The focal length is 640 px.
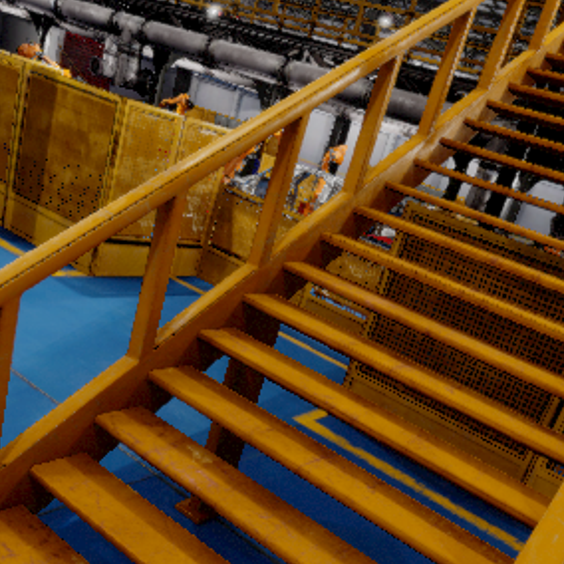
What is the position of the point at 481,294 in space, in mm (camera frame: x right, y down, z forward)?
(1145, 93, 3592)

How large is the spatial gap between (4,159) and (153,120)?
2.54 m

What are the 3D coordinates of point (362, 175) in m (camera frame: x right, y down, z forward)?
(0.53, -0.64, 4.20)

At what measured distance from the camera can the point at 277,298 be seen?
12.4 ft

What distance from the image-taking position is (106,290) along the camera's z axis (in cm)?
827

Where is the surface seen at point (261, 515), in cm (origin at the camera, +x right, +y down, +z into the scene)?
(-9, 101, 261)

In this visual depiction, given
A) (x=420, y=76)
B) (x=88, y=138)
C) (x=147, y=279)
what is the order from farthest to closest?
1. (x=420, y=76)
2. (x=88, y=138)
3. (x=147, y=279)

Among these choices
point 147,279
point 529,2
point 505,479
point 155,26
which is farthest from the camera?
point 155,26

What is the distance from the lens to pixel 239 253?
981cm

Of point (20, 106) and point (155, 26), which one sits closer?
point (20, 106)

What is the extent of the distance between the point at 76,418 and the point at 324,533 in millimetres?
1277

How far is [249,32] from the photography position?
1405 centimetres

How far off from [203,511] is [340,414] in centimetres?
172

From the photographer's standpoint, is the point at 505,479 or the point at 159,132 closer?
the point at 505,479

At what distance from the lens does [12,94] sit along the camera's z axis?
9535 millimetres

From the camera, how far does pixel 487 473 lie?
2701 millimetres

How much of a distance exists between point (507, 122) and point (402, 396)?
20.2 ft

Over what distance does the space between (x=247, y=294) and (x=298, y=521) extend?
1428 mm

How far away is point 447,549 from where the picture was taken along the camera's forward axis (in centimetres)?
237

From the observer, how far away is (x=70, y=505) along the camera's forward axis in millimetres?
2689

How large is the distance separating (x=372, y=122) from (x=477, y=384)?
2.84 meters

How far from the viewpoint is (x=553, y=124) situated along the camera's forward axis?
4.98 m

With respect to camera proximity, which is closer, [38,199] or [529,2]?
[38,199]
